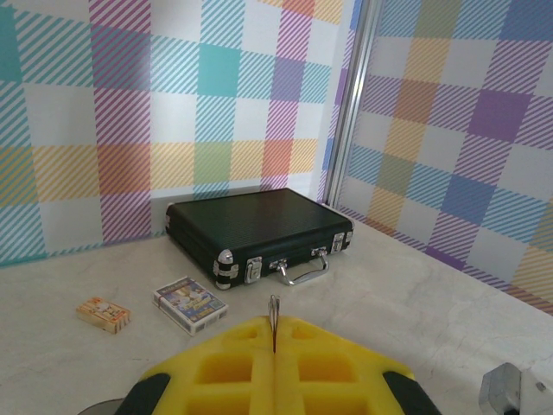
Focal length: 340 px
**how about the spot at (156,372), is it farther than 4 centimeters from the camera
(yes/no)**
yes

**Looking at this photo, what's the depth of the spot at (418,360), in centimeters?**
roughly 42.5 centimeters

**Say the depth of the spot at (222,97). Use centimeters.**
roughly 65.5 centimeters

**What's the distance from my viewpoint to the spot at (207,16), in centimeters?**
roughly 58.1 centimeters

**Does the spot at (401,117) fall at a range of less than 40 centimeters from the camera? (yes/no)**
no

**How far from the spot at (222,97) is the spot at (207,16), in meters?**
roughly 0.138 meters

